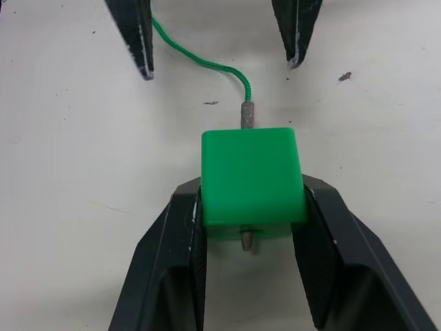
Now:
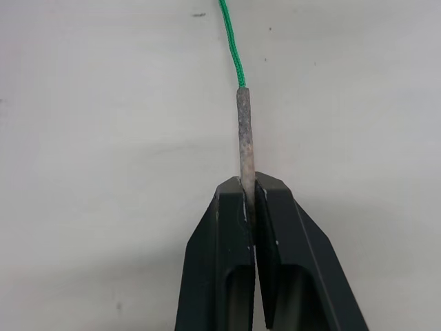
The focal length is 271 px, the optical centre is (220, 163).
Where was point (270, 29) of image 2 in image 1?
[290, 122]
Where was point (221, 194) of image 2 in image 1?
on the gripper
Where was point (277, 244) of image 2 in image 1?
on the gripper
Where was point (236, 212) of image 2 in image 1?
on the gripper
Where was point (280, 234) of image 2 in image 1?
on the gripper
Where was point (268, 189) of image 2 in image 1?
on the gripper
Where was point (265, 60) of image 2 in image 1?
hidden
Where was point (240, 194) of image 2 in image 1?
on the gripper
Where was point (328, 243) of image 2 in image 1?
on the gripper
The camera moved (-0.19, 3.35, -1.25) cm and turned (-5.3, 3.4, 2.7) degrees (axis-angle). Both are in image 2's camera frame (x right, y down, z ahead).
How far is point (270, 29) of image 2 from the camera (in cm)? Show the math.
Same point in image 1: (290, 122)
Lens distortion: small
Corrected for the turn = (290, 122) rotated by (5.3, -3.4, -2.7) degrees = (272, 94)
Shift in y = 94 - 29 = 65 px
Pixels from centre = 94 - 163 = -69 px
Depth = (focal length * move down - pixels from centre * move ahead) / shift = (271 * 3.35 - (-69) * (-1.25)) / 65 = (907.85 - 86.25) / 65 = 821.6 / 65 = 12.6 cm
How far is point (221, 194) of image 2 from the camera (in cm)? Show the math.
Same point in image 1: it moves with the camera, so can't triangulate
Estimated depth: about 7.7 cm
